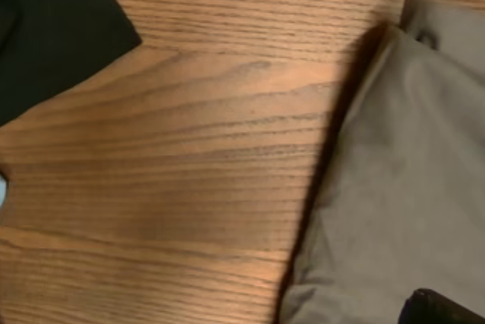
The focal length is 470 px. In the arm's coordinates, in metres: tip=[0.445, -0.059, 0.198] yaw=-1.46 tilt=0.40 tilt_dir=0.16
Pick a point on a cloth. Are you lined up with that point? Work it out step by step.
Cloth: pixel (479, 202)
Going straight down, the gripper lands at: (184, 174)
Gap right in the image ≈ 0.184 m
Gap up in the image ≈ -0.015 m
Image right, in the arm's axes = (cos(yaw), sin(yaw)) = (cos(-1.46), sin(-1.46)) = (0.111, -0.994)
Image up, in the arm's axes = (-sin(yaw), cos(yaw)) = (0.994, 0.111)
Move = gap right * image right + gap up * image up = 0.184 * (0.111, -0.994) + (-0.015) * (0.994, 0.111) = (0.006, -0.185) m
Goal = tip + move = (0.445, -0.059) + (0.006, -0.185) = (0.451, -0.244) m
Distance to move = sqrt(0.006^2 + (-0.185)^2) = 0.185 m
Lined up (within 0.02 m)? 0.185 >= 0.02, so no
